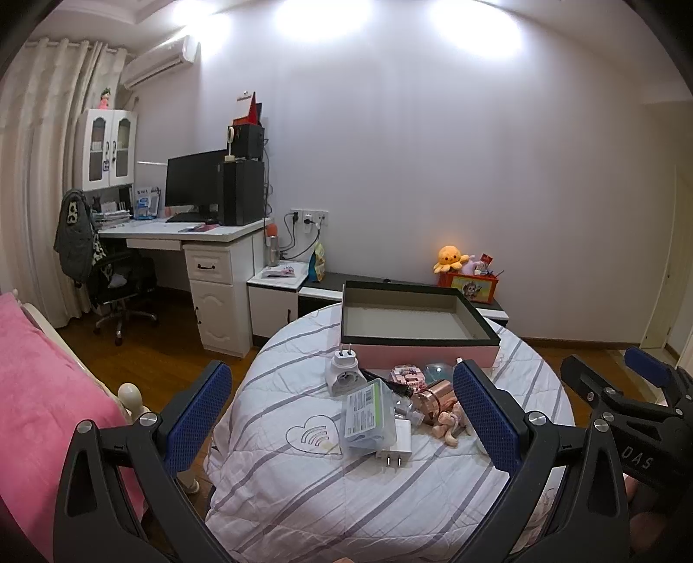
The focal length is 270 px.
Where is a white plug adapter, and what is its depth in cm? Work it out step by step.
Location: (342, 370)
Opposite edges: (325, 379), (358, 365)
Span in pixels = √((358 − 325)² + (379 − 365)²) = 36 px
Actual span ≈ 5.1 cm
Depth = focal length × actual span ÷ span in pixels = 270 × 5.1 ÷ 36 = 38.2 cm
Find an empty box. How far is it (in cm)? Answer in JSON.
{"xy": [416, 323], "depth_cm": 54.7}
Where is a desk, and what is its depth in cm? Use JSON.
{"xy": [186, 234], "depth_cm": 119.7}
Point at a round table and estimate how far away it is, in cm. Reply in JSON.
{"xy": [303, 490], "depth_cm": 21.4}
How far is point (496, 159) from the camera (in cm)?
130.0
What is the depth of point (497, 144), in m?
1.265
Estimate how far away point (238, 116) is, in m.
1.210
